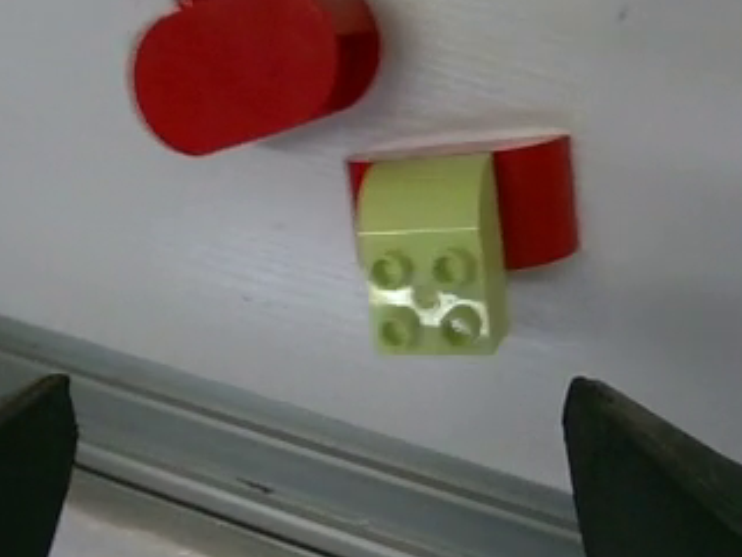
Q1. If I tell a helper to swap the yellow-green lego near [427, 210] with the round-topped red lego near [272, 52], in which direction would they carry the yellow-green lego near [427, 210] across the image, left or right?
A1. left

Q2. A person stands across from the camera looking straight at it. To that person, is the round-topped red lego near [272, 52] on the right or left side of the yellow-green lego near [427, 210]?
A2. right

